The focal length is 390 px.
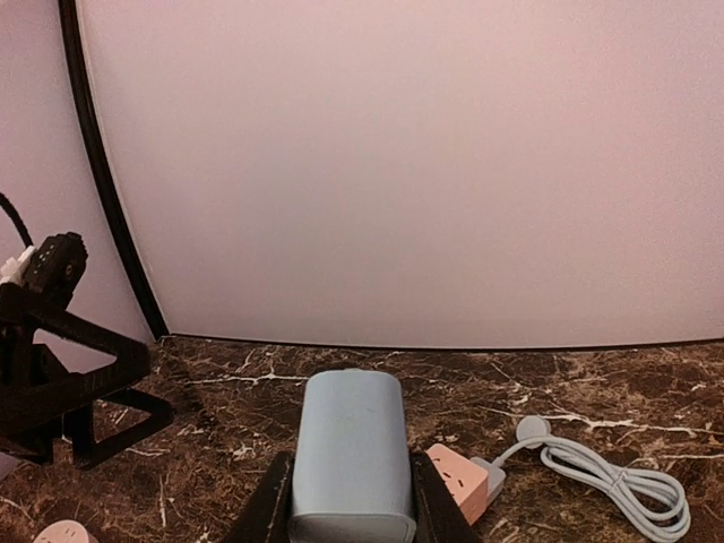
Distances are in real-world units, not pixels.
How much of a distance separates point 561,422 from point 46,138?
980 millimetres

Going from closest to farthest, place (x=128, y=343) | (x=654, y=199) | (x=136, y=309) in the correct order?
1. (x=128, y=343)
2. (x=654, y=199)
3. (x=136, y=309)

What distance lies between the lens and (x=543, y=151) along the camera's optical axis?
1.434 feet

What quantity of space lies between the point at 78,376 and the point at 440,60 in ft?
1.606

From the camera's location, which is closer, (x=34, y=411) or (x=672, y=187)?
(x=34, y=411)

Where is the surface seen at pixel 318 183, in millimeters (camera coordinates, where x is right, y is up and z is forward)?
(-49, 131, 564)

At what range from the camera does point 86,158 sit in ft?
2.208

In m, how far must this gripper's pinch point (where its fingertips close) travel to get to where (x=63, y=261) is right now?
0.223

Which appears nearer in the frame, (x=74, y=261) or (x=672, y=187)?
(x=74, y=261)

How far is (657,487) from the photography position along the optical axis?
0.803 feet

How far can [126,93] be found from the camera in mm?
610

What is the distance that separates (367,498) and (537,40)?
50.5cm

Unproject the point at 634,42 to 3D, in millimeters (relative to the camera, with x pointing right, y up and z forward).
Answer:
(349, 285, 332)

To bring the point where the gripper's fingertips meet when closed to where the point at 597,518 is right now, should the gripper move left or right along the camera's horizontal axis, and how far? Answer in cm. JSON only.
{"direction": "right", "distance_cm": 23.3}

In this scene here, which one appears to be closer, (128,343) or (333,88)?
(128,343)

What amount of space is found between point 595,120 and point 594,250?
0.176 m

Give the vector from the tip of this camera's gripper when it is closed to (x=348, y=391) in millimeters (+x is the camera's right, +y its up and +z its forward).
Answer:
(-1, 22, 0)

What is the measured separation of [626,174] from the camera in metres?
0.407

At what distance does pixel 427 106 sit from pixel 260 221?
0.323 metres

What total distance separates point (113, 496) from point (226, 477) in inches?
6.68

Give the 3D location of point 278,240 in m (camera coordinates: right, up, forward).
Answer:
(-0.120, 0.053, 0.630)

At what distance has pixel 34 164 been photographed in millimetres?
555

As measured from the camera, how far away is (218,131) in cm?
58.1

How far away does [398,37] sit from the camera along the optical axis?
437 millimetres

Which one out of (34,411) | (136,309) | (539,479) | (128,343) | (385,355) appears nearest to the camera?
(34,411)

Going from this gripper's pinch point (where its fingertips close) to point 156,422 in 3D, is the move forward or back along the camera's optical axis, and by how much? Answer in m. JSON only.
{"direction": "forward", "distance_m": 0.124}

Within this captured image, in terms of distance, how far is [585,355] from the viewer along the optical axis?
0.480m
